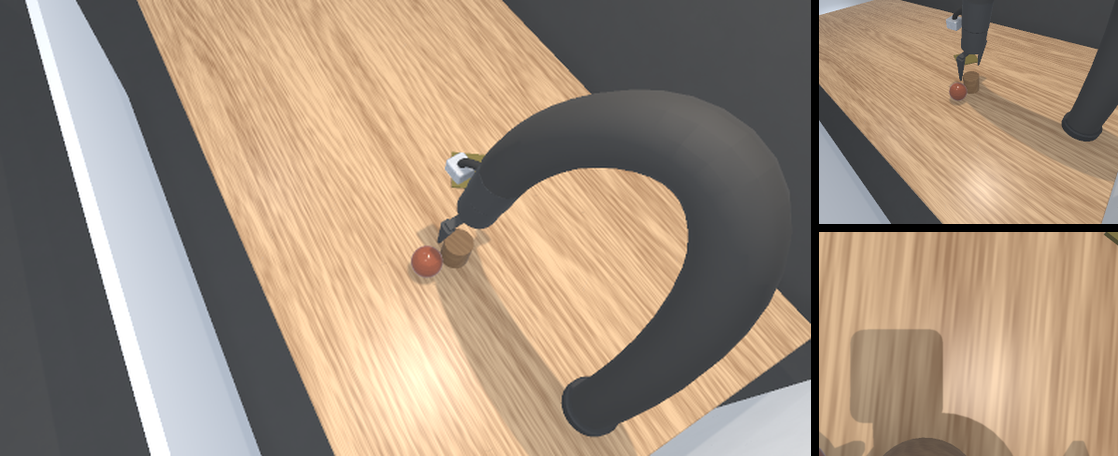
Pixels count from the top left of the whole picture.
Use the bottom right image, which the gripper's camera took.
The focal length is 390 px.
| camera-to-surface at <925, 359> distance (cm) | 18.7 |
| depth of the surface at <1005, 390> (cm) | 18.8 |
| distance from camera to the surface at <1042, 407> (cm) | 18.8 |
